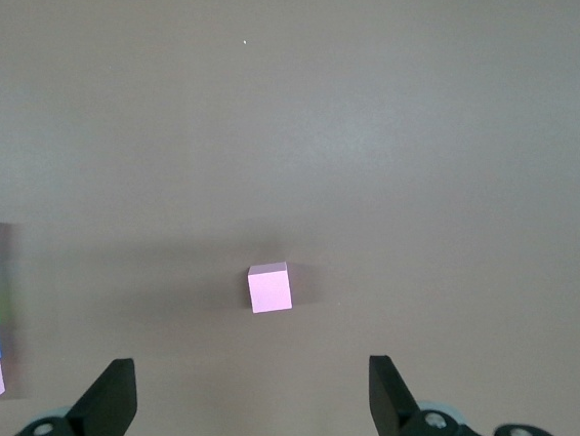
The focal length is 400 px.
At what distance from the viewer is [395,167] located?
0.643 meters

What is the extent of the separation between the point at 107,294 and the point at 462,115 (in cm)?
65.5

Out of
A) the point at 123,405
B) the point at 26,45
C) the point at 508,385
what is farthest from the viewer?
the point at 508,385

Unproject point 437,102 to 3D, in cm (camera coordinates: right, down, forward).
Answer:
(23.3, -18.4, 63.3)

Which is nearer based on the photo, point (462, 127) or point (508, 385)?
point (462, 127)

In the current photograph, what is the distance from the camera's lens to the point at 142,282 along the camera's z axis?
0.660 meters

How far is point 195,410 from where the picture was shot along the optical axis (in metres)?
0.684

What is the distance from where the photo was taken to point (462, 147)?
641mm

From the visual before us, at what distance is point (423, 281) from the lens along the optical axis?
0.663m

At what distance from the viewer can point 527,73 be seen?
2.064 ft

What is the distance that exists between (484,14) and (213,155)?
47.6 centimetres

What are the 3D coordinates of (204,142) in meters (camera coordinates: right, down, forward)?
(-0.138, -0.122, 0.637)

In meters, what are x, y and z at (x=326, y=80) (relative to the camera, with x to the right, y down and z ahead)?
(0.057, -0.217, 0.628)

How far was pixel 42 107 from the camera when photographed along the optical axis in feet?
2.063

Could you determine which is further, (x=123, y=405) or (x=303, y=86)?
(x=303, y=86)

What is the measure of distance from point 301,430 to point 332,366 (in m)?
0.128

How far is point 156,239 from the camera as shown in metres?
0.653

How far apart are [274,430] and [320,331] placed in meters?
0.196

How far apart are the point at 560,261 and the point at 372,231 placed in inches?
12.37

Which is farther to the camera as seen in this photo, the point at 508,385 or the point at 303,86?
the point at 508,385

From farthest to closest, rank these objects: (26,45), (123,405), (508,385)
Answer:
(508,385)
(26,45)
(123,405)

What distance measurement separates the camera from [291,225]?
0.652 metres

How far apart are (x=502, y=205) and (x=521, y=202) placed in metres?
0.030
